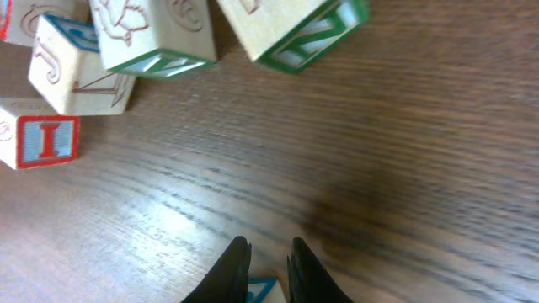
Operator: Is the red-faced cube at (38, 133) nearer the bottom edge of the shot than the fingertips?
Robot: No
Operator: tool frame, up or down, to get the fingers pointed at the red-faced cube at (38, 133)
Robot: Up
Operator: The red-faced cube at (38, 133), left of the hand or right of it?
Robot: left
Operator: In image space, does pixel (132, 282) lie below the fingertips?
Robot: Yes
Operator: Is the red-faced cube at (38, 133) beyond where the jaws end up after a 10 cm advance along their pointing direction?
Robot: No
